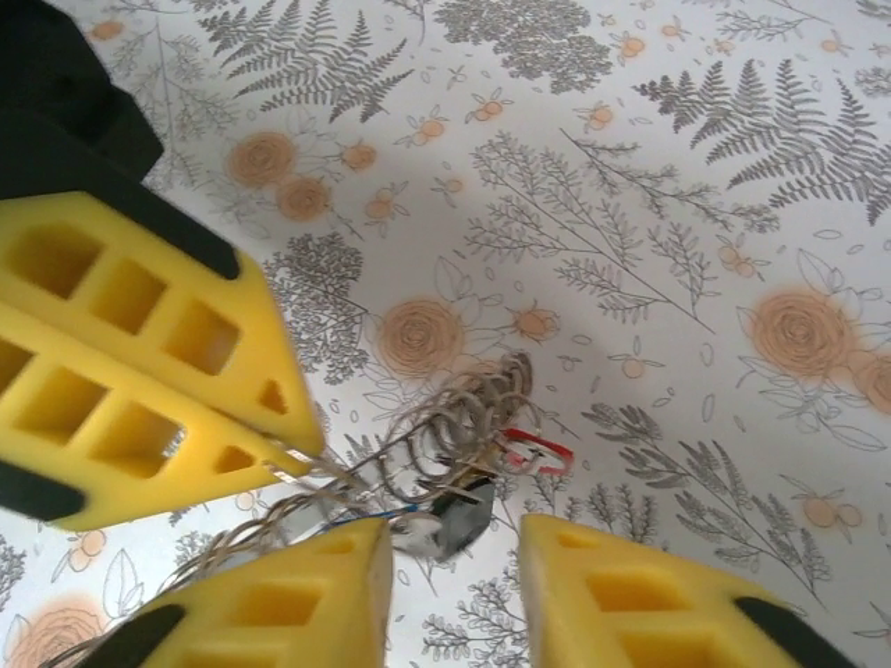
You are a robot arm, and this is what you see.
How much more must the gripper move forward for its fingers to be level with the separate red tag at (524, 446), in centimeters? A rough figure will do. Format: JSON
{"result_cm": 12}
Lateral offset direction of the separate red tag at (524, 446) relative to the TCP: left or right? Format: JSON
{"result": "right"}
